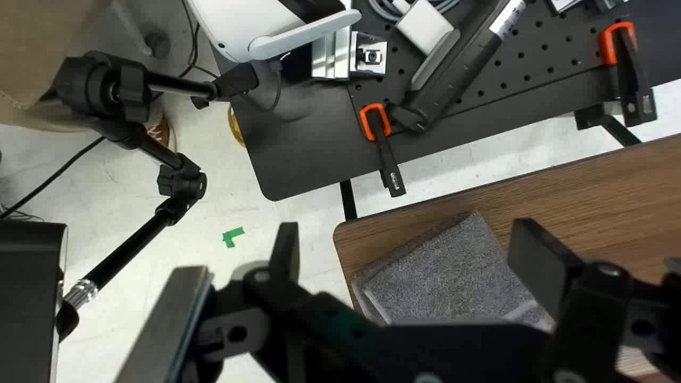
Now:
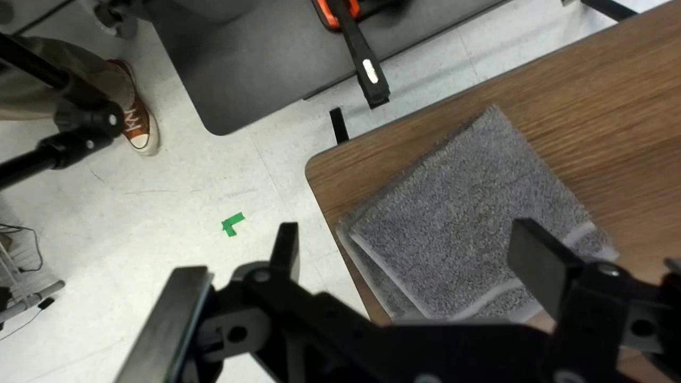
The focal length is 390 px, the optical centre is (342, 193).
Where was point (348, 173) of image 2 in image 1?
[365, 241]
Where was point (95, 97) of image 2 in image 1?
[193, 171]
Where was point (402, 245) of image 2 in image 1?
[399, 301]
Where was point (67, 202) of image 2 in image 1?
[78, 197]
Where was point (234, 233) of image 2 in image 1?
[232, 245]
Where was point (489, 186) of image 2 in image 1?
[466, 267]
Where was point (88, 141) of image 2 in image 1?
[187, 204]
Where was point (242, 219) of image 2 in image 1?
[242, 233]
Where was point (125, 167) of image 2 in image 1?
[140, 172]
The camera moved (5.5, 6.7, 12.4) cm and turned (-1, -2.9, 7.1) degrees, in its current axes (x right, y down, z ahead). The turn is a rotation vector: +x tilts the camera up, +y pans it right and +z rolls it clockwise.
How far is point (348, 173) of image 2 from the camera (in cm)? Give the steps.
Same point in image 1: (365, 241)
Lens distortion: small
With the camera's turn undone = (365, 241) rotated by (1, 2.9, -7.1) degrees = (390, 230)
Disparity in y = 230 - 173 = 57 px
Pixels from centre = 230 - 193 = 37 px
Depth = (focal length * move down - pixels from centre * move ahead) / disparity = (390 * 6.7 - 37 * 12.4) / 57 = (2613 - 458.8) / 57 = 2154.2 / 57 = 37.8 cm
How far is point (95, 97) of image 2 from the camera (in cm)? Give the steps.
Same point in image 1: (193, 171)
Lens distortion: small
With the camera's turn undone = (193, 171) rotated by (1, 2.9, -7.1) degrees = (213, 182)
Disparity in x = 213 - 95 = 118 px
Pixels from centre = 213 - 342 = -129 px
Depth = (focal length * move right - pixels from centre * move ahead) / disparity = (390 * 5.5 - (-129) * 12.4) / 118 = (2145 - (-1599.6)) / 118 = 3744.6 / 118 = 31.7 cm
